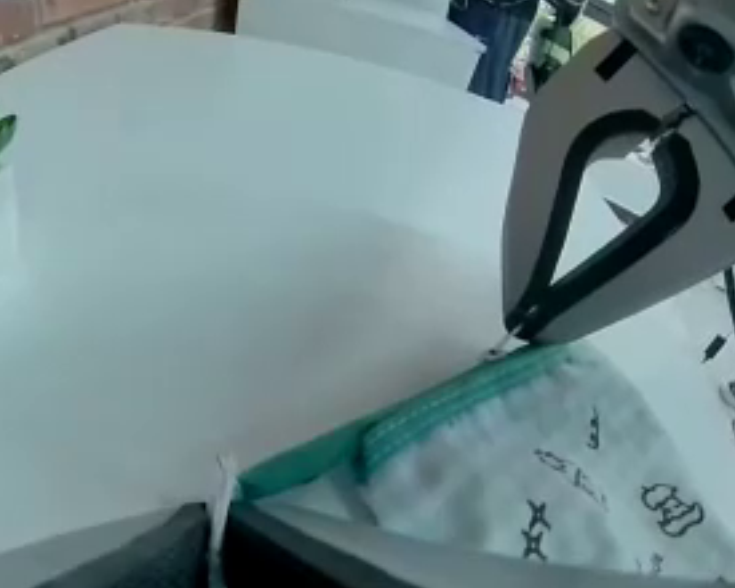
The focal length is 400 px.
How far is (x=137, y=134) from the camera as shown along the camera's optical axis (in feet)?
0.737

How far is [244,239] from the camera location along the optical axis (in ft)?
0.604

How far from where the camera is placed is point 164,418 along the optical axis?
11.2 cm

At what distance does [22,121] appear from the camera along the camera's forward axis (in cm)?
20.1

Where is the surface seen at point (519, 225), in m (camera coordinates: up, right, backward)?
(0.026, 0.059, -0.163)

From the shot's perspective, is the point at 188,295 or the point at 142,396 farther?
the point at 188,295

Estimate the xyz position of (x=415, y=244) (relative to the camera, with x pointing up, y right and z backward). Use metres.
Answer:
(0.026, 0.026, -0.228)

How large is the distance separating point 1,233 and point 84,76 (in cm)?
27.1

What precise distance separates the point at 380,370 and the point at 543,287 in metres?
0.071

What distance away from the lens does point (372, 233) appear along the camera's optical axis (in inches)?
8.72

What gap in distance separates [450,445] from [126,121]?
0.903 feet

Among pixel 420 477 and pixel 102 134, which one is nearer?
pixel 420 477

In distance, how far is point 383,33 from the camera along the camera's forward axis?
2.998 feet

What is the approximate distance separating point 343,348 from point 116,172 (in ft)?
0.523

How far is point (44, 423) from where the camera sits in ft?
0.302

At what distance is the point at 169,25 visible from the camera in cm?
60.7

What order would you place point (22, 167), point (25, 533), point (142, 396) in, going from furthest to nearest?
1. point (22, 167)
2. point (142, 396)
3. point (25, 533)

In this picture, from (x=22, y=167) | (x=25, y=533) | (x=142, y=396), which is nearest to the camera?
(x=25, y=533)

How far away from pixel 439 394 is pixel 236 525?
7.7 cm

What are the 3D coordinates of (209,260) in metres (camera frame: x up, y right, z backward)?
(0.015, -0.067, -0.166)

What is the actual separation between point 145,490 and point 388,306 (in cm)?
12.6

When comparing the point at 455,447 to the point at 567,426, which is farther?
the point at 567,426

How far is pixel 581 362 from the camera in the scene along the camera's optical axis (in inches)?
6.84
